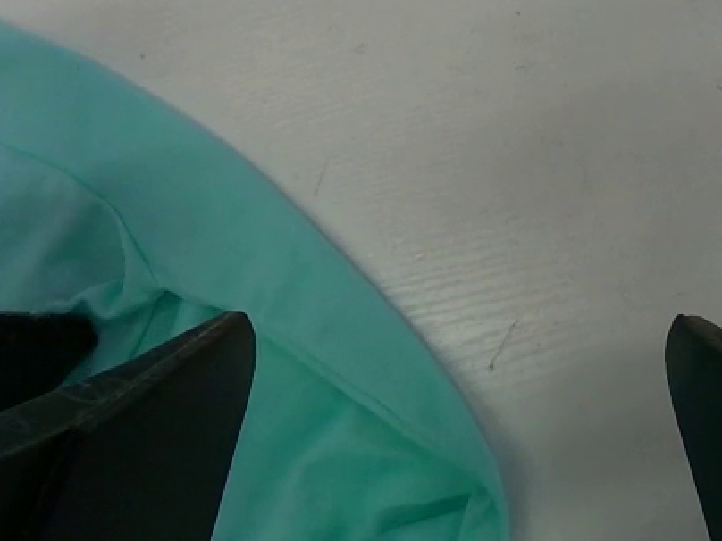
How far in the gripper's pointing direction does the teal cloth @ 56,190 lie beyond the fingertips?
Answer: 12.5 cm forward.
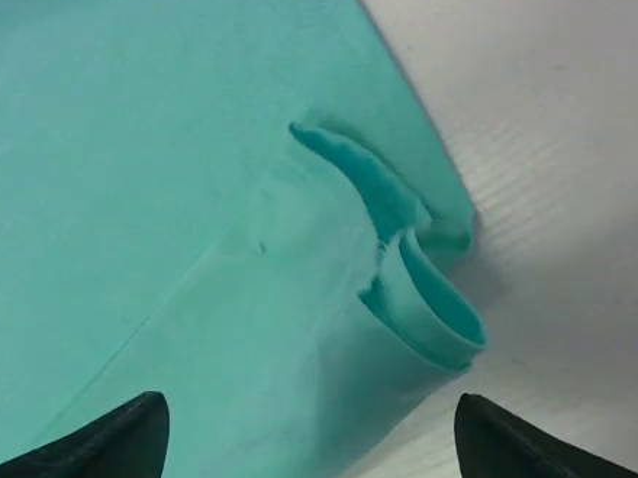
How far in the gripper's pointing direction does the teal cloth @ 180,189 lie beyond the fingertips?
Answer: 11.7 cm forward.
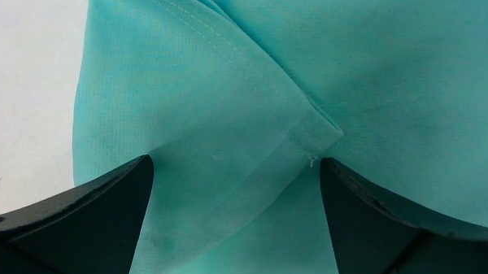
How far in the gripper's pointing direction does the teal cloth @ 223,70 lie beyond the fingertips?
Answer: 3.8 cm forward.
